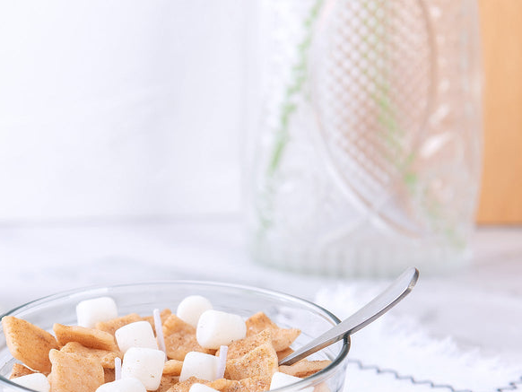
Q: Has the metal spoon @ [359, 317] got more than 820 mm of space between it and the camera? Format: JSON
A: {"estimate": false}
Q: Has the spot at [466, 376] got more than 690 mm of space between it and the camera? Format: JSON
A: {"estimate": false}
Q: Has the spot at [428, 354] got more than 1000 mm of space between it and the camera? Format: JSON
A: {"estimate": false}
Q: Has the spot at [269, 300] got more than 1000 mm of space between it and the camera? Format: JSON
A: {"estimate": false}
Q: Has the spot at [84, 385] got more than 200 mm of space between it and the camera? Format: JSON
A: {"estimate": true}
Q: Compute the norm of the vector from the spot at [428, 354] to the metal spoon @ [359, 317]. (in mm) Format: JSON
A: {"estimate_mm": 116}
